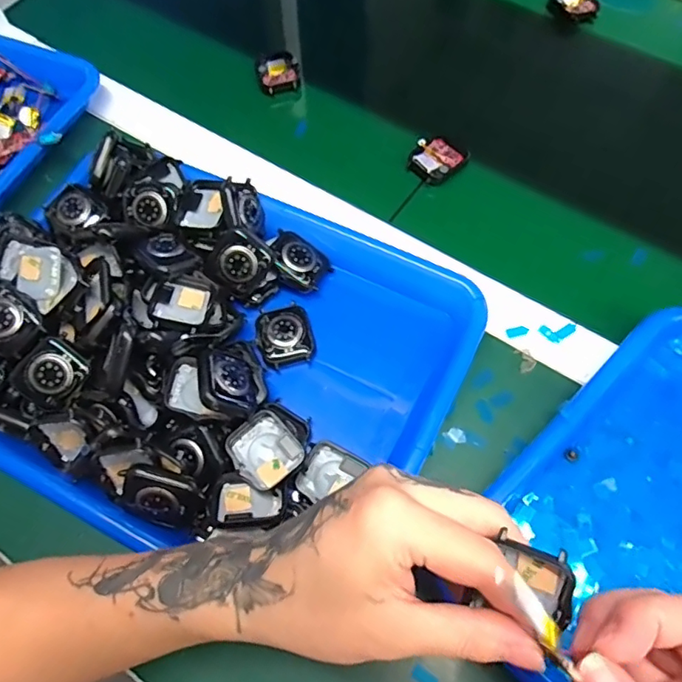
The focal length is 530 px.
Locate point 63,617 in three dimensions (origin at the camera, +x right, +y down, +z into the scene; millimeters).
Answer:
(-129, 128, 235)

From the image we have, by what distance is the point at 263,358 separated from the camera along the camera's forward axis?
1.185ft

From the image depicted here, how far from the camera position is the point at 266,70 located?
49.8 cm

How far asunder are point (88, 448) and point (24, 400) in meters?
0.069

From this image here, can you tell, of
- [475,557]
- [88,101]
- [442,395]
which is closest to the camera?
[475,557]

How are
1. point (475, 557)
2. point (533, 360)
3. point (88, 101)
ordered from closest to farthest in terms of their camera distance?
point (475, 557), point (533, 360), point (88, 101)

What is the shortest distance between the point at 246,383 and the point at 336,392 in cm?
6.5

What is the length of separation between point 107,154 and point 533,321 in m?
0.332

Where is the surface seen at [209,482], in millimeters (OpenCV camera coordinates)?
(-81, 87, 315)

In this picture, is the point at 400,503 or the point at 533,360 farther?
the point at 533,360

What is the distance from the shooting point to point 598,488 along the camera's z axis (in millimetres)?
320

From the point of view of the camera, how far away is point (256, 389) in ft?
1.080

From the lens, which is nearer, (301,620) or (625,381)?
(301,620)

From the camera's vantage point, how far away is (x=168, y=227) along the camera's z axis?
1.241 feet

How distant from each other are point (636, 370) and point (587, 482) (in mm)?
85

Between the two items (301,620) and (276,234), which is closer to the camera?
(301,620)

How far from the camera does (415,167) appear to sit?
17.29 inches

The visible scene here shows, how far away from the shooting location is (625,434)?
334 millimetres

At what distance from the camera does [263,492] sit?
0.305 m

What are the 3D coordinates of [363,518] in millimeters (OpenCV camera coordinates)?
(8, 67, 194)

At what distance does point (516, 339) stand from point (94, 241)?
0.293 metres

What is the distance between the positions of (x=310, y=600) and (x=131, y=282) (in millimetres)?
239

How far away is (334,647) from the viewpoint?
20.8cm
